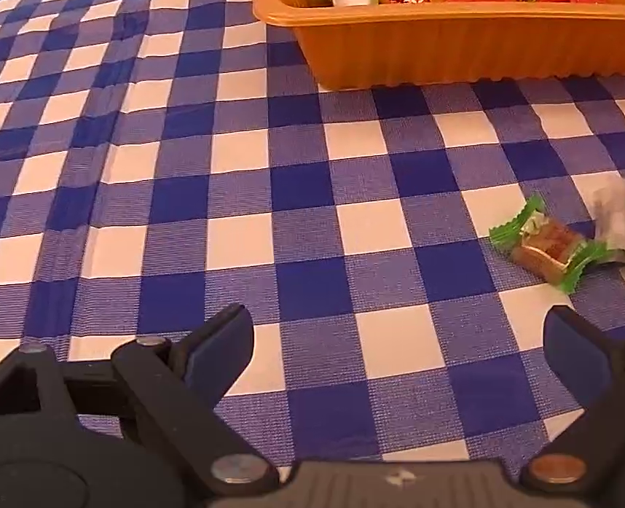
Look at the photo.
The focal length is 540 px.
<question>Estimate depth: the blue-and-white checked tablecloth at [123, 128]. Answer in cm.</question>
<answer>27.7</answer>
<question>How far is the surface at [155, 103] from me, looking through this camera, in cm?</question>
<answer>28.8</answer>
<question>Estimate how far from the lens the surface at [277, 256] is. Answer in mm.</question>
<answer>223</answer>
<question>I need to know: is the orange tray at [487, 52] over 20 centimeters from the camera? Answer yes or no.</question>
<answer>yes</answer>
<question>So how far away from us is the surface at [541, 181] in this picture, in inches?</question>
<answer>9.3</answer>
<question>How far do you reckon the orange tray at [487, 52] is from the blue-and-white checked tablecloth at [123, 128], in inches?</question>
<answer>7.8</answer>
